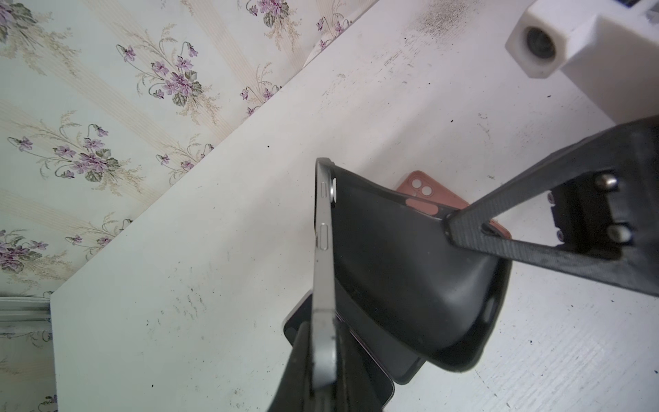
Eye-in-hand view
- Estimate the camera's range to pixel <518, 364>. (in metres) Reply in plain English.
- Pixel <518, 364> is at a depth of 0.252m.
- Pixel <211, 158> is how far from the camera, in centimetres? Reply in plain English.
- Pixel <211, 158> sits 50.7cm from the camera.
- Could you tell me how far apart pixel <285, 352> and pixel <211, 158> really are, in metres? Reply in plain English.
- The distance from pixel <285, 352> to pixel <211, 158> is 0.391m.
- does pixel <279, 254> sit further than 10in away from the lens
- Yes.
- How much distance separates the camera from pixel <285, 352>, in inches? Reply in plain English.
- In this image, the depth of pixel <285, 352> is roughly 12.7in.
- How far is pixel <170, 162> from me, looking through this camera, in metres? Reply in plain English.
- Looking through the camera, pixel <170, 162> is about 0.506m away.
